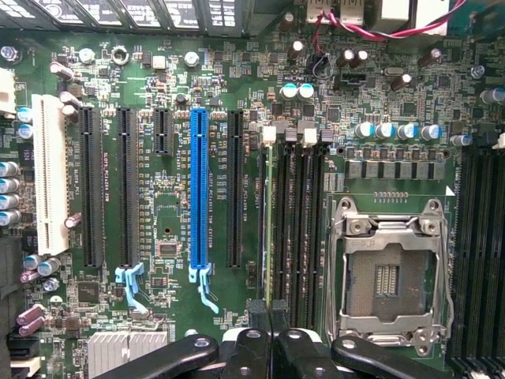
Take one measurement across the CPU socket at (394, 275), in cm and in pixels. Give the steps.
Real span ≈ 6.9 cm
Opposite edges: (342, 275), (448, 277)
Span in pixels = sqrt((448 - 342)^2 + (277 - 275)^2) = 106 px
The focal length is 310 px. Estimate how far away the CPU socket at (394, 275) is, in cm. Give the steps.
Depth = focal length * real span / span in pixels = 310 * 6.9 / 106 = 20.2 cm
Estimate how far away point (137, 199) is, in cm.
18.1
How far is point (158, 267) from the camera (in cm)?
18.8
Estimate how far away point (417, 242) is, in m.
0.187
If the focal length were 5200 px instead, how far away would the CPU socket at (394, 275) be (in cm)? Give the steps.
Depth = focal length * real span / span in pixels = 5200 * 6.9 / 106 = 338.5 cm
